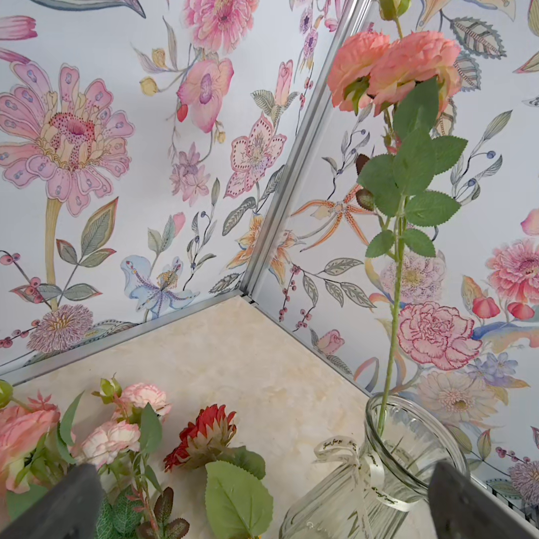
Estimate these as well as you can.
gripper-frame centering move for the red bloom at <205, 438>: Left by 7.0 centimeters; down by 23.1 centimeters.
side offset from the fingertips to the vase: Right by 7.3 centimeters.
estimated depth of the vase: 32.4 centimeters.
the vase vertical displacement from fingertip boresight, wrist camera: Down by 24.5 centimeters.
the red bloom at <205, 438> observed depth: 39.2 centimeters.
